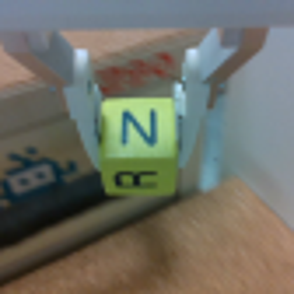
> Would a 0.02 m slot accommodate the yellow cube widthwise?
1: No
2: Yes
1
